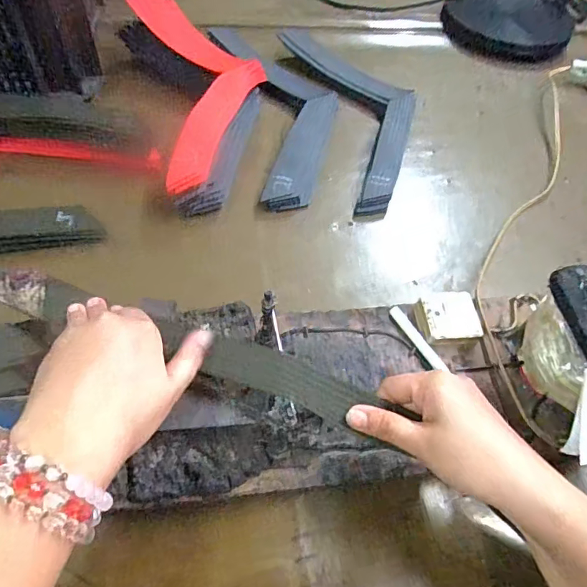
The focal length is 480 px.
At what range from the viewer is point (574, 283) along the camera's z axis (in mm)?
351

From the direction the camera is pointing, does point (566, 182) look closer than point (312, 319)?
No

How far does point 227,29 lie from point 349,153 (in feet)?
0.921

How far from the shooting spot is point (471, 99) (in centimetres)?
68.1

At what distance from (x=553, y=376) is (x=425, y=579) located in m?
0.175

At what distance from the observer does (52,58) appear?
1.809 feet

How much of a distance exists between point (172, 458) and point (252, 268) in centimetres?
21.9

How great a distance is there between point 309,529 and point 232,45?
0.600 meters

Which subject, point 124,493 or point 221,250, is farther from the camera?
point 221,250

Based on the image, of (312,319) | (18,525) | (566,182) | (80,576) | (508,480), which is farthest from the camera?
(566,182)

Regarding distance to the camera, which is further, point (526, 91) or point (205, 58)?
point (526, 91)

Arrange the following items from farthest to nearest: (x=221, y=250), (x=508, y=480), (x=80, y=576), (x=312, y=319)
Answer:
(x=221, y=250) > (x=312, y=319) > (x=80, y=576) > (x=508, y=480)

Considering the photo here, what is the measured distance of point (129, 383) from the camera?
0.268m

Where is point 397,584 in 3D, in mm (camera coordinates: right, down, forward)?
(75, 209, 346)

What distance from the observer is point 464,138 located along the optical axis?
25.17 inches

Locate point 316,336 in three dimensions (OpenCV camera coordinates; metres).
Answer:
(0.020, 0.037, 0.416)

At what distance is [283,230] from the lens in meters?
0.532

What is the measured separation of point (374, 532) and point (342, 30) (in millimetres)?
733

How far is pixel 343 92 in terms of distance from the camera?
0.650 meters

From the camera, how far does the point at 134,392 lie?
0.267 meters

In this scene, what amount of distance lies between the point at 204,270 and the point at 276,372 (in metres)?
0.156

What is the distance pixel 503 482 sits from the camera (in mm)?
269

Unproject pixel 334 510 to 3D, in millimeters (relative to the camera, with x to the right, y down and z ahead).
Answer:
(32, 166, 366)
